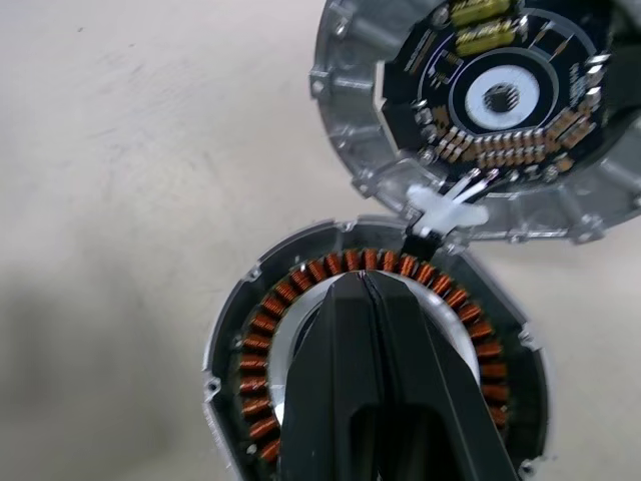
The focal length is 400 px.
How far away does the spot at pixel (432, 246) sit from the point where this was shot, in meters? I'd say 0.130 m.
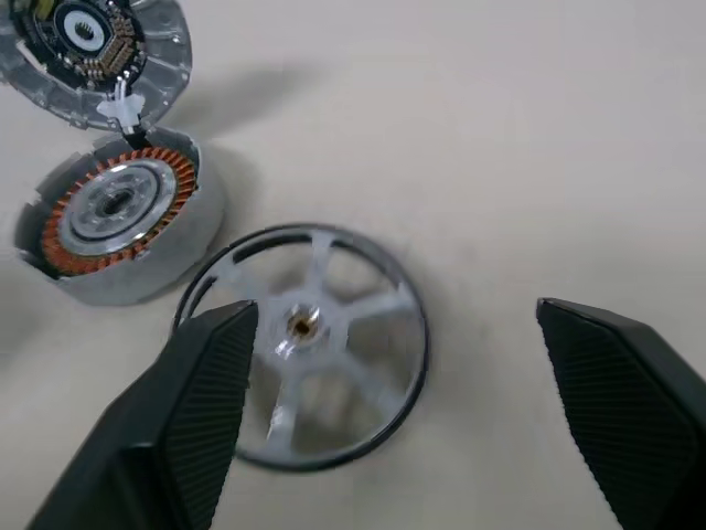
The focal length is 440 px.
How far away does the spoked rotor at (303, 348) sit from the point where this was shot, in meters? I'd say 0.141 m.
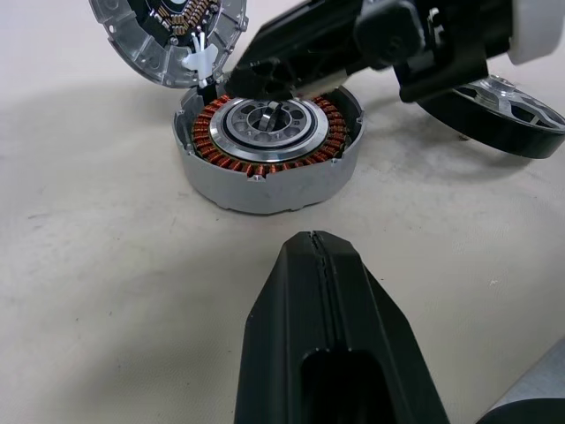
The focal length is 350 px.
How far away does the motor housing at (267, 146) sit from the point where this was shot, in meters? I'd say 0.159 m.
